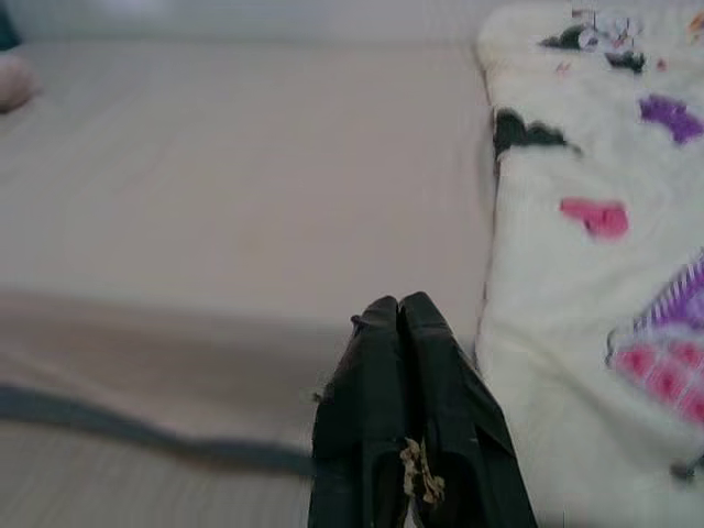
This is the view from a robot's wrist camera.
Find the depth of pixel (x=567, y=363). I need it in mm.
373 millimetres
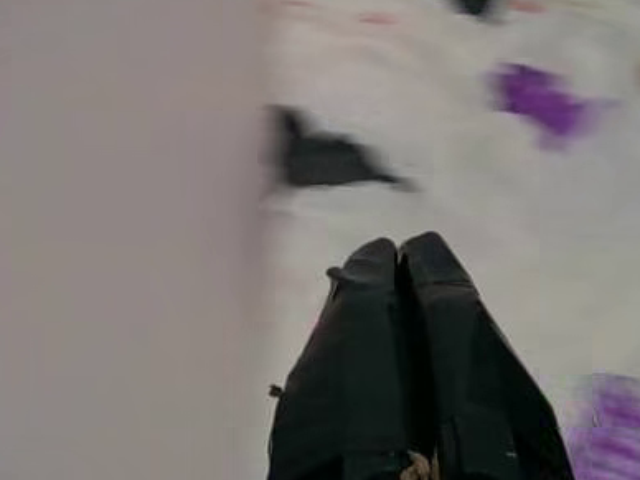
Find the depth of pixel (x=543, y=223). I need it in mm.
499 millimetres
